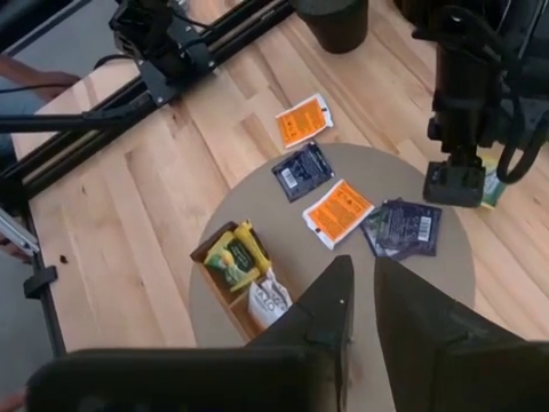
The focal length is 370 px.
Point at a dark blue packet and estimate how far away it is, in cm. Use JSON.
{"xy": [302, 172], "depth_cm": 53.4}
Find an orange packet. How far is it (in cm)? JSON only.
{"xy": [340, 211], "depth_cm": 50.0}
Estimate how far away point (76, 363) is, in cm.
3.4
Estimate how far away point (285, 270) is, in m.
0.497
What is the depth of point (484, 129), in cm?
35.3
